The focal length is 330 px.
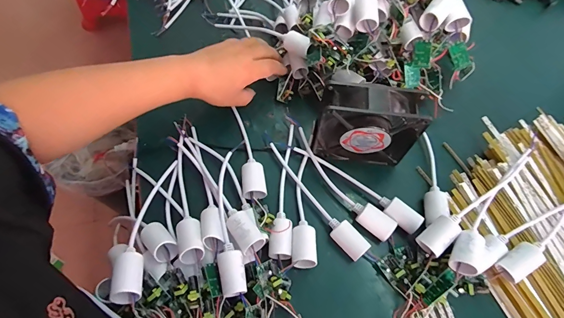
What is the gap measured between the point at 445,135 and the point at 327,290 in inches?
11.30

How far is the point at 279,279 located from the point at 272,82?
0.961 feet

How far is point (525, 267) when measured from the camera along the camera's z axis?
0.364m

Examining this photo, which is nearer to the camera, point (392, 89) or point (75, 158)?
point (392, 89)

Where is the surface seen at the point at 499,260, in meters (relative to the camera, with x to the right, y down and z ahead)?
(0.249, 0.117, 0.373)

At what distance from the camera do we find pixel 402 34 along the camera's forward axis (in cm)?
43.8

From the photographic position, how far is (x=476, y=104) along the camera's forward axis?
51.4cm

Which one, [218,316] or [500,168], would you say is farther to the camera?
[500,168]

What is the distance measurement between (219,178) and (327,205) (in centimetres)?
14.4

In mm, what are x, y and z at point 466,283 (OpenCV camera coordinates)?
(216, 146, 380)

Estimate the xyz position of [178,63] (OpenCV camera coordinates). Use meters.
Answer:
(-0.125, -0.116, 0.396)

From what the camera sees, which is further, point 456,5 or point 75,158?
point 75,158

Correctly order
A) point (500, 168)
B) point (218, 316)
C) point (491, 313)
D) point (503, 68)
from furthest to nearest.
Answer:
point (503, 68)
point (500, 168)
point (491, 313)
point (218, 316)

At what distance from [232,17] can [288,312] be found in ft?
1.559

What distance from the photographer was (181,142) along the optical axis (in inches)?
17.68

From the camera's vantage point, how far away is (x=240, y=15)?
559 millimetres

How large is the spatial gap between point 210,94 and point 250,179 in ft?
0.400

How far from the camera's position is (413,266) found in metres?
0.385

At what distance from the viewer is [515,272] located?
36.5 cm

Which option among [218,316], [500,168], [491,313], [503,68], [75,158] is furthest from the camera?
[75,158]

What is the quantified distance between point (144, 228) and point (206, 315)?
11.8 cm

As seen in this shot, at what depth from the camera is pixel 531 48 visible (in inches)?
23.19

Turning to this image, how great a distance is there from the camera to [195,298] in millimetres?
333
